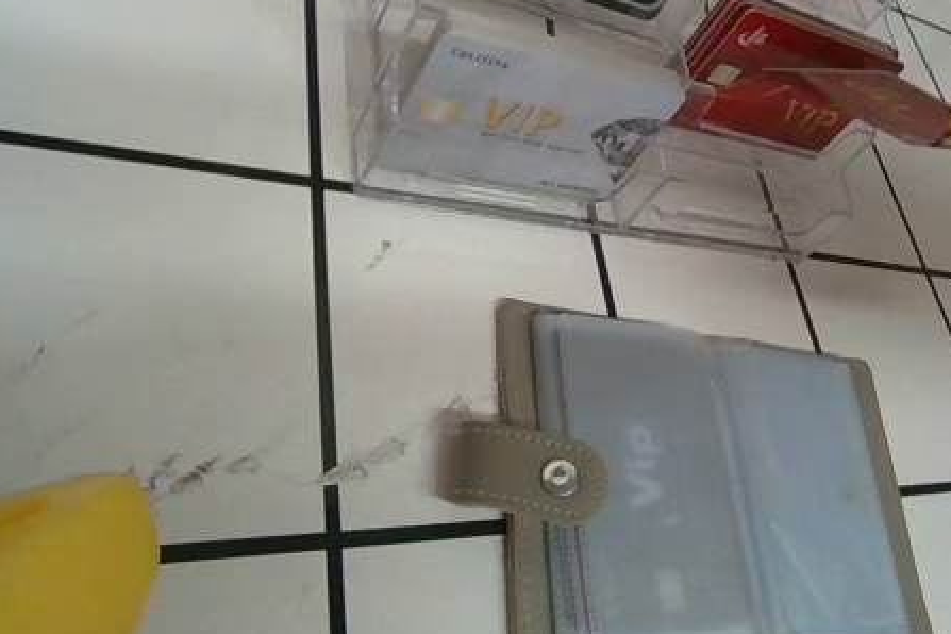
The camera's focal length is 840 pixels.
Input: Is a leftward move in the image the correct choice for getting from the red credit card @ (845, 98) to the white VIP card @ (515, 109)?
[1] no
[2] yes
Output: 2
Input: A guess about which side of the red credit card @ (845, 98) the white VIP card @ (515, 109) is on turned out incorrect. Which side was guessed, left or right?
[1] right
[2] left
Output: 1
